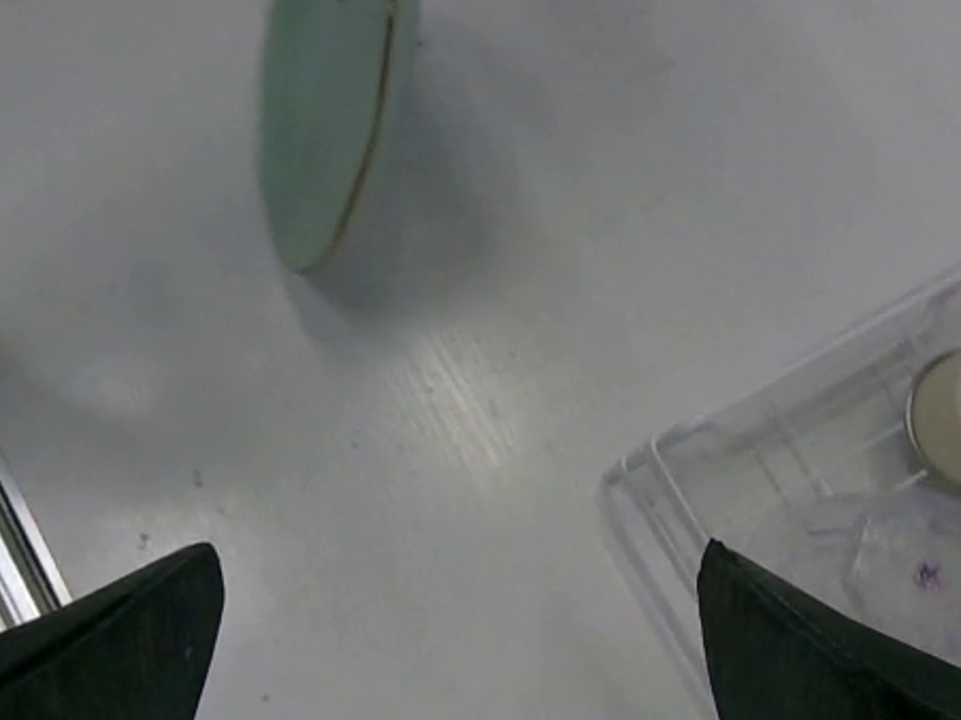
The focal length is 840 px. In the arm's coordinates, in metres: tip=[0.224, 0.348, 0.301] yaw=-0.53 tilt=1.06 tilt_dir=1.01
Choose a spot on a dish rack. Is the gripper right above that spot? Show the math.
Dish rack: pixel (821, 433)
Going straight down, the gripper lands at: (451, 600)
Gap right in the picture ≈ 0.204 m
Gap up in the picture ≈ 0.092 m
Picture right, in the arm's axes = (cos(yaw), sin(yaw)) = (cos(-0.53), sin(-0.53)) = (0.863, -0.506)
Picture up, in the arm's axes = (-sin(yaw), cos(yaw)) = (0.506, 0.863)
Move = gap right × picture right + gap up × picture up = 0.204 × (0.863, -0.506) + 0.092 × (0.506, 0.863) = (0.223, -0.024) m
Target = tip + move = (0.224, 0.348) + (0.223, -0.024) = (0.447, 0.324) m
Distance to move = √(0.223² + (-0.024)²) = 0.224 m
Lined up (within 0.02 m)? 0.224 ≥ 0.02, so no
